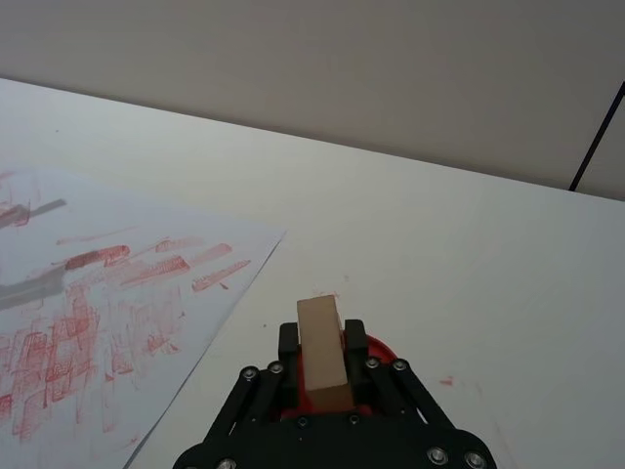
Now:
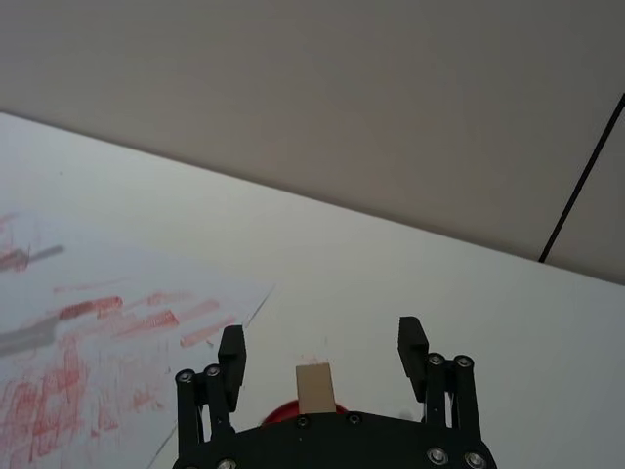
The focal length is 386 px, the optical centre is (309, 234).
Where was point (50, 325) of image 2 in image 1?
[56, 276]
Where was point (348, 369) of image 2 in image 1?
[371, 306]
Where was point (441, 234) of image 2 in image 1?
[462, 169]
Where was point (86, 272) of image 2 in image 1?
[89, 223]
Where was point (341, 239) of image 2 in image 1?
[355, 179]
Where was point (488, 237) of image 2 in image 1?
[513, 169]
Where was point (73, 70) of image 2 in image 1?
[59, 19]
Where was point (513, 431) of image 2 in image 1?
[552, 359]
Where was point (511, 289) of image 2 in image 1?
[541, 220]
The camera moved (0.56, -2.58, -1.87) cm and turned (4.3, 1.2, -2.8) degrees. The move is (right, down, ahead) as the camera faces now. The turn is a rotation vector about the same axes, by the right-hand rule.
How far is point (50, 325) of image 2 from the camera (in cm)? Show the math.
Same point in image 1: (56, 276)
Lens distortion: small
Corrected for the turn = (56, 276) rotated by (-4.3, -1.2, 2.8) degrees = (39, 293)
Disparity in y = 293 - 325 = -32 px
Pixels from centre = 293 - 234 = 59 px
Depth = (focal length · move down - pixels from centre · move ahead) / disparity = (386 · (-2.58) - 59 · (-1.87)) / (-32) = (-995.88 - (-110.33)) / (-32) = -885.55 / (-32) = 27.7 cm
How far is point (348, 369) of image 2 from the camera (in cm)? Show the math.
Same point in image 1: (371, 306)
Lens distortion: small
Corrected for the turn = (371, 306) rotated by (-4.3, -1.2, 2.8) degrees = (359, 339)
Disparity in y = 339 - 369 = -30 px
Pixels from centre = 339 - 234 = 105 px
Depth = (focal length · move down - pixels from centre · move ahead) / disparity = (386 · (-2.58) - 105 · (-1.87)) / (-30) = (-995.88 - (-196.35)) / (-30) = -799.53 / (-30) = 26.7 cm
